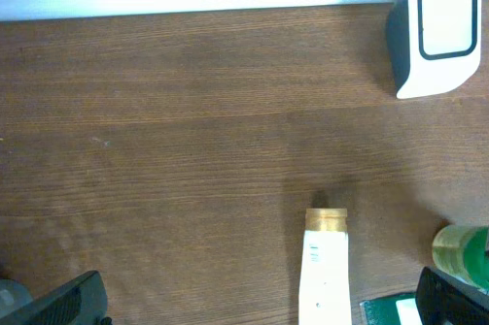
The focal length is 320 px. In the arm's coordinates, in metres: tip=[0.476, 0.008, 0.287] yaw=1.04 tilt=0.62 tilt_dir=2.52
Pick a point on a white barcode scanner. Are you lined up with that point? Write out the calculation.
White barcode scanner: pixel (434, 25)
Going straight down, the gripper lands at: (246, 240)
Gap right in the picture: about 0.208 m
Gap up in the picture: about 0.246 m
Picture right, in the arm's axes = (cos(yaw), sin(yaw)) = (cos(1.04), sin(1.04)) = (0.506, 0.862)
Picture up, in the arm's axes = (-sin(yaw), cos(yaw)) = (-0.862, 0.506)
Move = gap right * picture right + gap up * picture up = 0.208 * (0.506, 0.862) + 0.246 * (-0.862, 0.506) = (-0.107, 0.304) m
Goal = tip + move = (0.476, 0.008) + (-0.107, 0.304) = (0.369, 0.312) m
Distance to move = sqrt((-0.107)^2 + 0.304^2) = 0.322 m
Lined up (within 0.02 m)? 0.322 >= 0.02, so no
